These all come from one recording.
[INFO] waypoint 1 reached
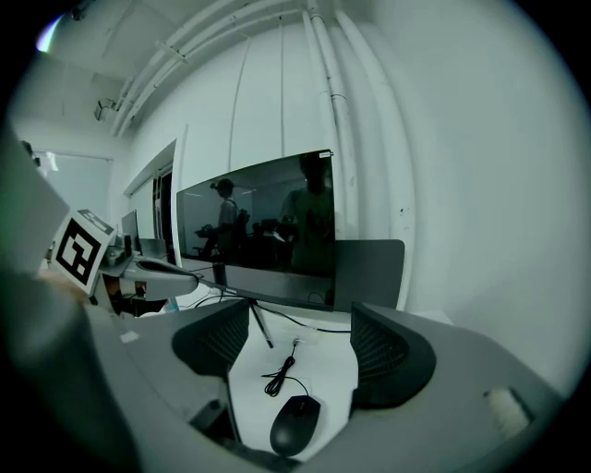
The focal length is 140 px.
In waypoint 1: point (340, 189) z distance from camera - 41.0 cm
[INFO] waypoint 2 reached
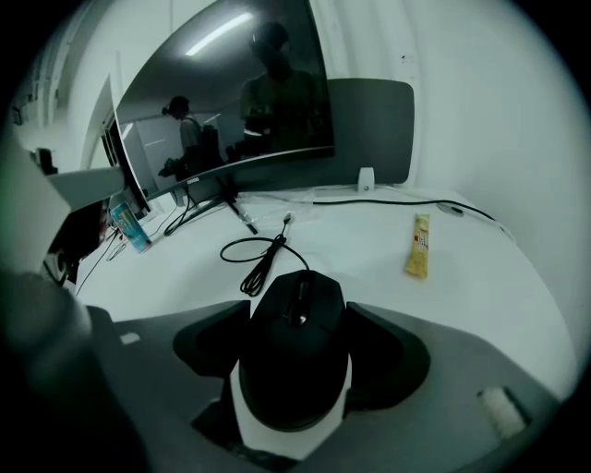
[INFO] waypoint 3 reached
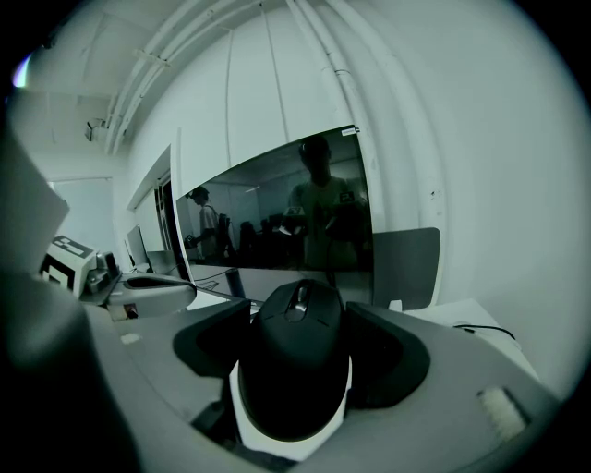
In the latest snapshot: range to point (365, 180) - 20.3 cm
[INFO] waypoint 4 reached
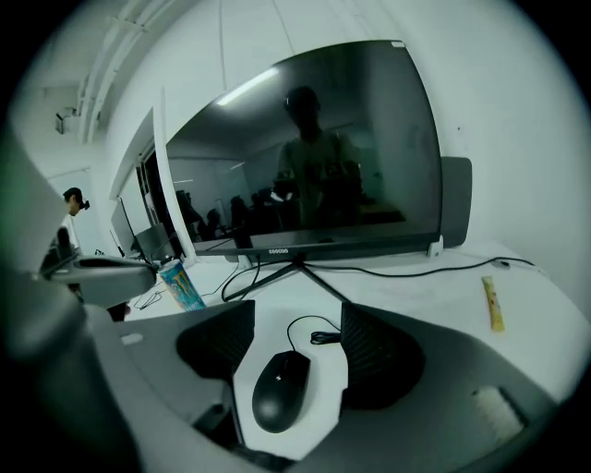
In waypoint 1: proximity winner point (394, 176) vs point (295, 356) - point (295, 356)
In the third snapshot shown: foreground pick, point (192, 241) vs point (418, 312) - point (418, 312)
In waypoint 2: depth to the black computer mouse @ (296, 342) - 7.6 cm
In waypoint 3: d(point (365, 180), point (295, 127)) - 41.5 cm
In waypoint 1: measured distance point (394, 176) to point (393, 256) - 24.2 cm
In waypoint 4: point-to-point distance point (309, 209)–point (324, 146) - 10.4 cm
